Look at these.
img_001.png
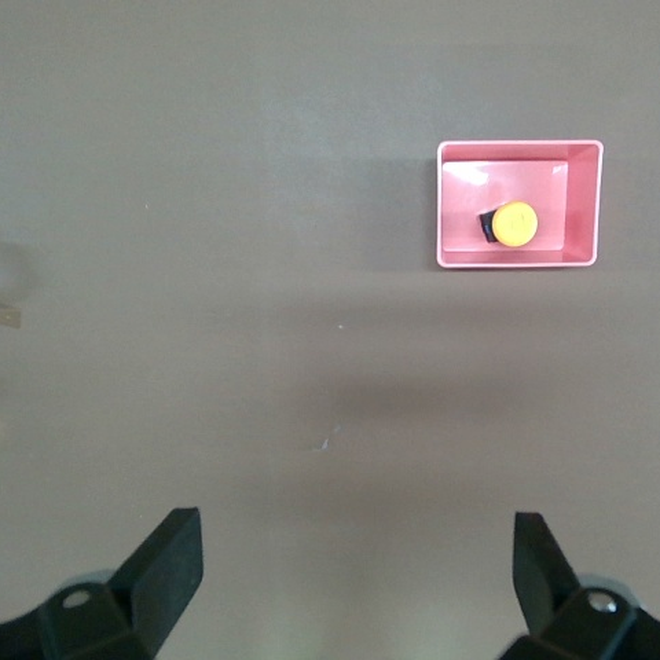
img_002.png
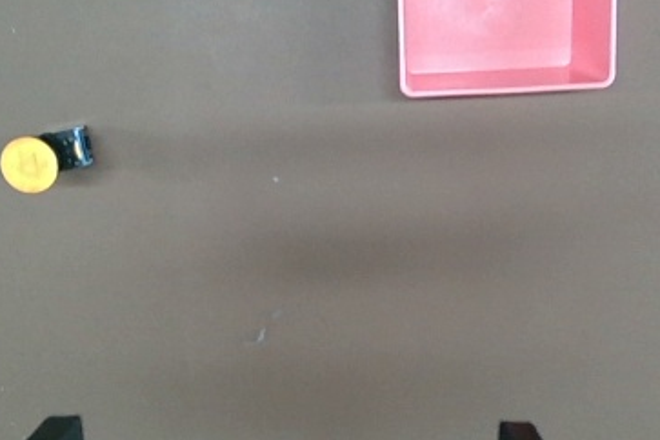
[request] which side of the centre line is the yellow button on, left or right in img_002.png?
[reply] left
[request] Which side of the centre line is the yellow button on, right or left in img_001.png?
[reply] right
